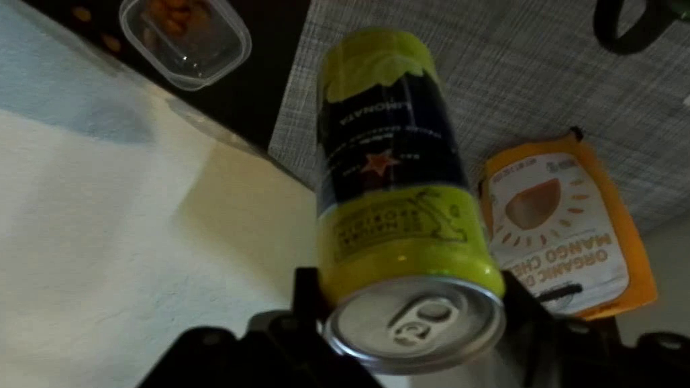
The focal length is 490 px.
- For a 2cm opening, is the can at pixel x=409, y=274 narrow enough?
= no
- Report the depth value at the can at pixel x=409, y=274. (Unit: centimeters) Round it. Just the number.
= 13
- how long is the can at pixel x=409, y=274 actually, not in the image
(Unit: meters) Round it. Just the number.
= 0.13
